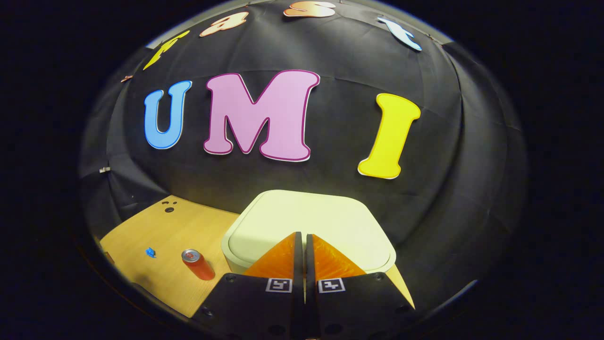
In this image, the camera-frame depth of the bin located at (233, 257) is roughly 120 millimetres.
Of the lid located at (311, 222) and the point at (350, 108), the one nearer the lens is the lid located at (311, 222).
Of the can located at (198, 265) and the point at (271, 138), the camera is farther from the point at (271, 138).
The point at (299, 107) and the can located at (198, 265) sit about 518 millimetres from each other.
